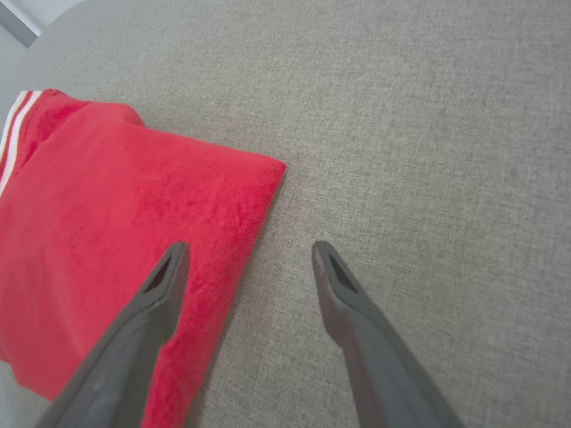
> Is point (504, 276) nearer the camera than point (473, 21), or is it the reverse?
point (504, 276)
> Is point (299, 200) nearer the camera than point (512, 269), or is it the reverse?
point (512, 269)
> Depth estimate for the garment at (110, 225), please. (in m)
0.142 metres
> Compute the depth of point (500, 97) in camera coordinates. (in m)
0.141 metres
> What is the distance between the camera and point (514, 154)? (in m)
0.129 metres
